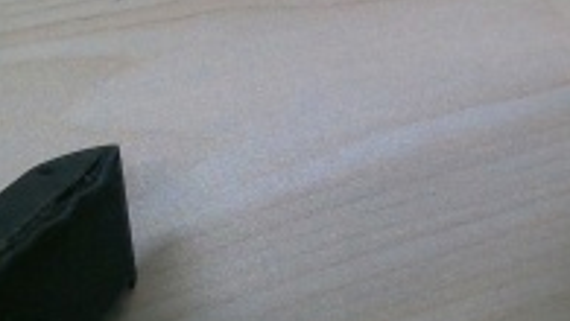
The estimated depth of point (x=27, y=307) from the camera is 2.7 inches.
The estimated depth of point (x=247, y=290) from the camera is 3.9 inches.
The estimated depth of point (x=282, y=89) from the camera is 4.5 inches.
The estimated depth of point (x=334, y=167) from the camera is 4.2 inches.
